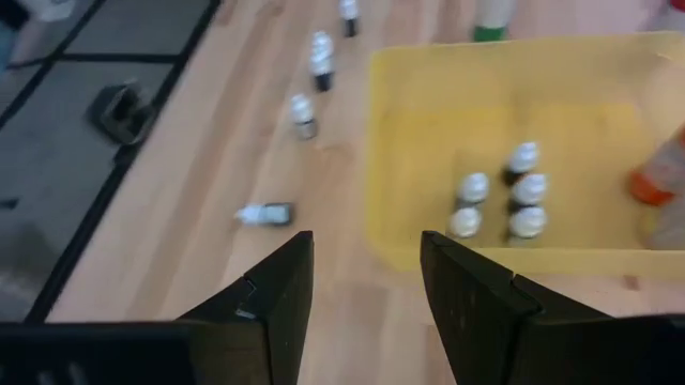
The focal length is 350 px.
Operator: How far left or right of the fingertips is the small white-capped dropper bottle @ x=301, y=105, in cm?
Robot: left by 5
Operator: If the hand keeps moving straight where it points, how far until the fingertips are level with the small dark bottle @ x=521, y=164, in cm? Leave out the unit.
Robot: 16
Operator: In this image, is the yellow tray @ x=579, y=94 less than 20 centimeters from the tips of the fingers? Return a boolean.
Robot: false
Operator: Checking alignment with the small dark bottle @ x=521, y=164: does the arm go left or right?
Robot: right
